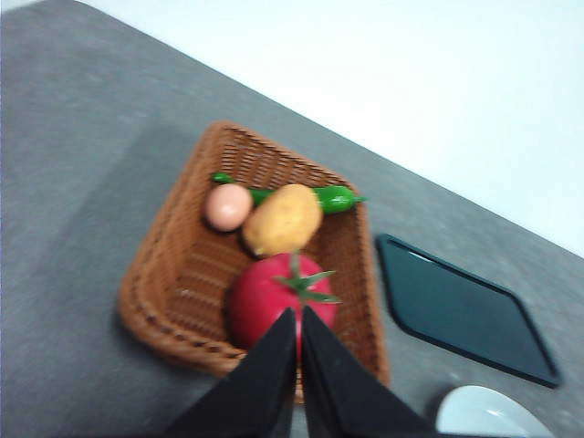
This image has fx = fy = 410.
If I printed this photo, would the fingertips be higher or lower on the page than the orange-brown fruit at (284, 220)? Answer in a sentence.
The fingertips are lower in the photo.
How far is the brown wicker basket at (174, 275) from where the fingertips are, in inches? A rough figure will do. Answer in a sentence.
The brown wicker basket at (174, 275) sits 9 inches from the gripper's fingertips.
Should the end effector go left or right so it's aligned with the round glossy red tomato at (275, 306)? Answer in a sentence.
For alignment with the round glossy red tomato at (275, 306), the direction of travel is left.
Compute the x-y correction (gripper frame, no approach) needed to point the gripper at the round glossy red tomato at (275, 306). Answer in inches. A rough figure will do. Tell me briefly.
Move 1 inch left and 3 inches down.
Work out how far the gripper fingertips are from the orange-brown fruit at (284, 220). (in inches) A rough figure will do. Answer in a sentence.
The orange-brown fruit at (284, 220) lies roughly 10 inches from the fingertips.
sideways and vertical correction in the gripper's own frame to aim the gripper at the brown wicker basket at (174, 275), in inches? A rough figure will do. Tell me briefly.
You'd move 4 inches left and 3 inches down.
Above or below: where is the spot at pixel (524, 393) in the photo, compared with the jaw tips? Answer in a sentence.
The spot at pixel (524, 393) appears below the jaw tips in the photo.
